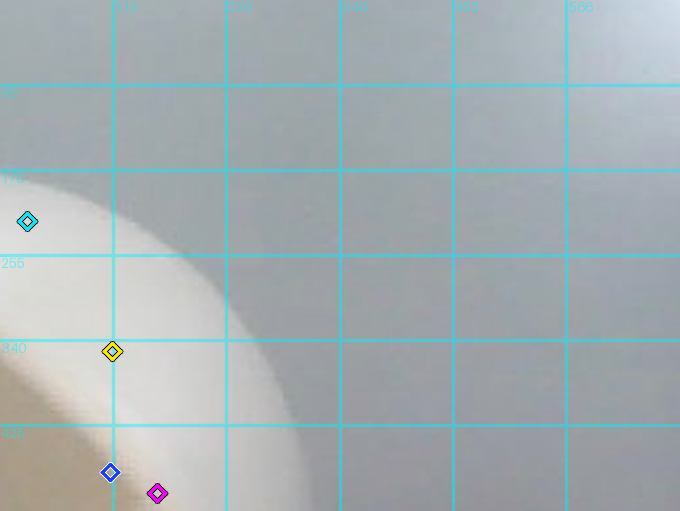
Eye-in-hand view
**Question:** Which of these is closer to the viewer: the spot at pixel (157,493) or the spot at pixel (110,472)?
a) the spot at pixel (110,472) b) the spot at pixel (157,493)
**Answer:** b) the spot at pixel (157,493)

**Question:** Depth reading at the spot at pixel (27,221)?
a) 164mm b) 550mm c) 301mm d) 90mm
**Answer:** a) 164mm

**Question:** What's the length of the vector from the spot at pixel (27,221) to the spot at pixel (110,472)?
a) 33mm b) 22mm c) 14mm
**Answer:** a) 33mm

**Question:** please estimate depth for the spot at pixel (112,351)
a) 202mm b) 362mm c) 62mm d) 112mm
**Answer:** d) 112mm

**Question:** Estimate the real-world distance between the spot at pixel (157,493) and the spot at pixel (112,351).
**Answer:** 16mm

